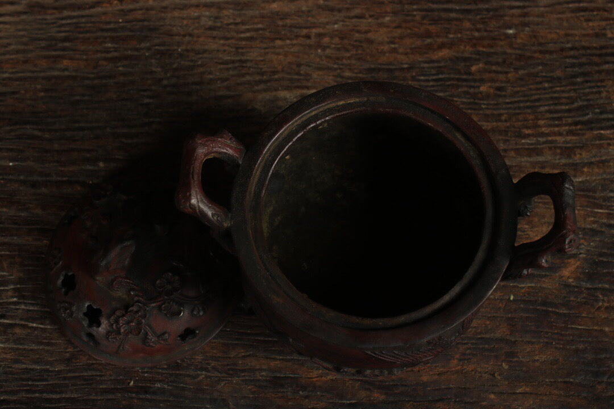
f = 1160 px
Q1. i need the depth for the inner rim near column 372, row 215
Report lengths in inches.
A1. Roughly 21 in.

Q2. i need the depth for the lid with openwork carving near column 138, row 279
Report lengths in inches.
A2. Roughly 20 in.

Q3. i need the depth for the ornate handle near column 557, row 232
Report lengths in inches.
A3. Roughly 18 in.

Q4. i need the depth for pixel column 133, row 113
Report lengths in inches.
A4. Roughly 22 in.

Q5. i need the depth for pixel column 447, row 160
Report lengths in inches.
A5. Roughly 19 in.

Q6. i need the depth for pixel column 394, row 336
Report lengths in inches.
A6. Roughly 18 in.

